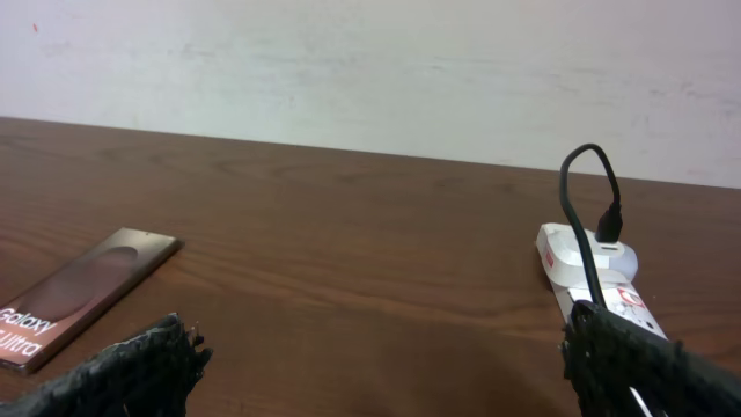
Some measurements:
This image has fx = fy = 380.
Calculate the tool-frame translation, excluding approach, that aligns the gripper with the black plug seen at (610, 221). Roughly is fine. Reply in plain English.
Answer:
To line the gripper up with the black plug seen at (610, 221) in its own frame, it should move 8 inches right and 3 inches down.
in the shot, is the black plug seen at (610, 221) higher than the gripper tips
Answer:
Yes.
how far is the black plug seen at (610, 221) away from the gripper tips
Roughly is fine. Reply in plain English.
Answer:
The black plug seen at (610, 221) lies roughly 13 inches from the fingertips.
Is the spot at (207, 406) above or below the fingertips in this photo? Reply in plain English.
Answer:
In the photo, the spot at (207, 406) is below the fingertips.
